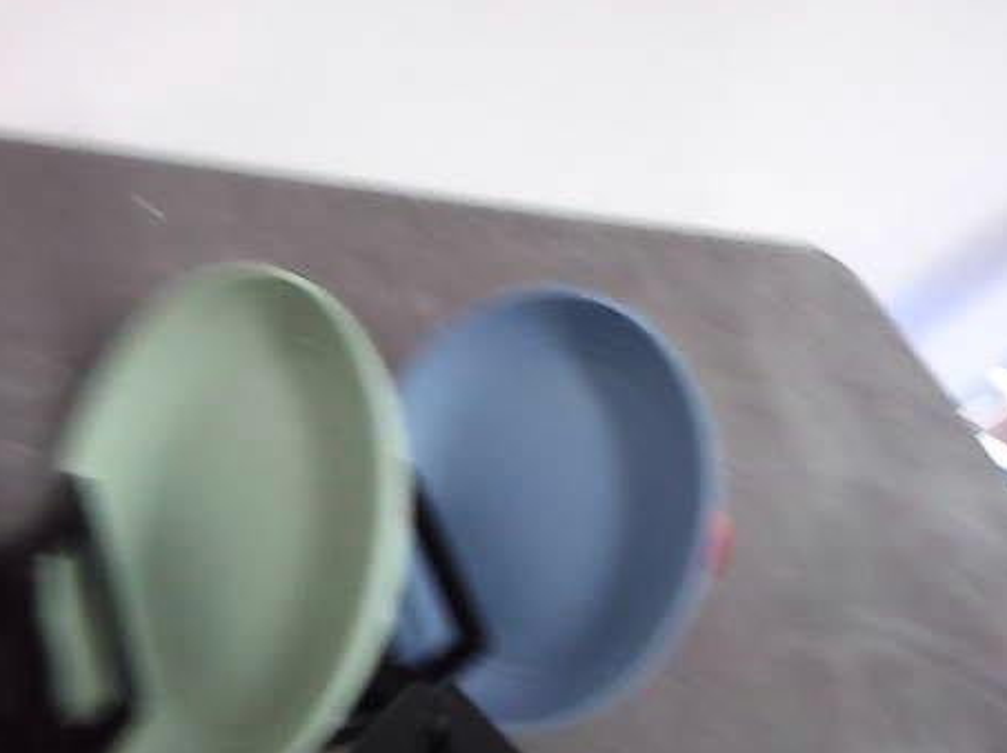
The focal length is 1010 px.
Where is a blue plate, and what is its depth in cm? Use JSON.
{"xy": [561, 432], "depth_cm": 48.4}
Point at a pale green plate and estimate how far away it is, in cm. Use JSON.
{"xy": [234, 438], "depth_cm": 40.9}
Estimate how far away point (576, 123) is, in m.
0.796
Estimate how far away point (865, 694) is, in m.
0.659
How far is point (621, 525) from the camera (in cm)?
45.6
